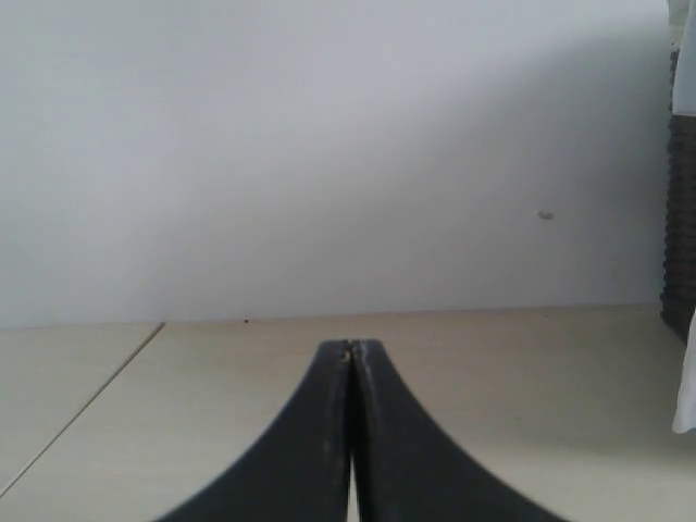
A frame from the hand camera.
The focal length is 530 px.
(1) Is pixel 543,233 located more distant from the camera compared to the table at pixel 521,370? (Y/N)
Solution: Y.
(2) What's the as-the-crow-flies distance from pixel 551,151 to the table at pixel 521,370 in centimeters?
Solution: 25.2
(3) How far into the scene is pixel 505,372, counting from the camera in centimeters?
Solution: 56.1
(4) Am I right that pixel 165,189 is closer to the camera than pixel 531,79, or not? (Y/N)
Solution: N.
(5) What's the depth to pixel 417,187 in centimeters?
Solution: 65.6
(6) I'd like to know the distance between pixel 191,82 and pixel 165,189. In centimeters, please.
Solution: 14.3
(7) Find the depth of pixel 551,151. In centimeters, please.
Solution: 62.3
(8) How far is pixel 191,82 from where the picture was taken in centimeters?
Solution: 63.7
